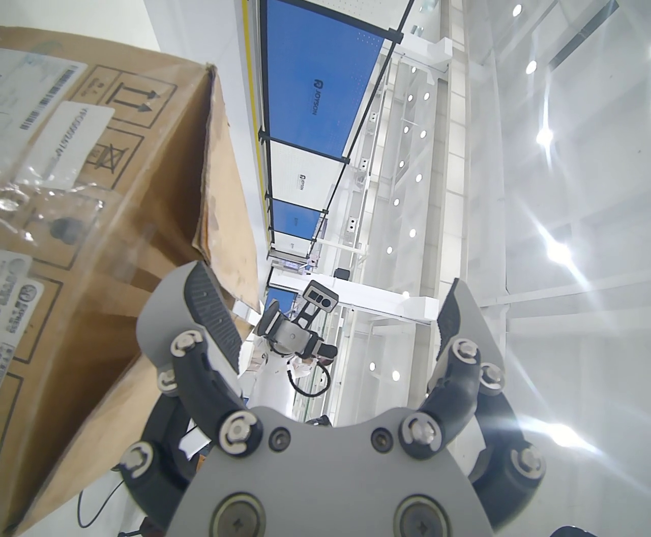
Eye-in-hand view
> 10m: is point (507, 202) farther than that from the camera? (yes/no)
no
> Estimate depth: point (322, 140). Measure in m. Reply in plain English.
2.71m or so.
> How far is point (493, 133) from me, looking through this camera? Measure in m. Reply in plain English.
It's 5.23m away.
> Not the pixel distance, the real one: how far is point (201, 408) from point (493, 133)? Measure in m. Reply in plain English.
Straight line: 7.01m.
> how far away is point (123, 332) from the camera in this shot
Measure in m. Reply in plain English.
Approximately 0.12m.
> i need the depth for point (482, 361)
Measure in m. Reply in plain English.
It's 0.08m away.
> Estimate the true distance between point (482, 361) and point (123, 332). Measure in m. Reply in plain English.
~0.17m
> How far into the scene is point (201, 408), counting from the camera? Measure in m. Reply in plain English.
Approximately 0.07m.
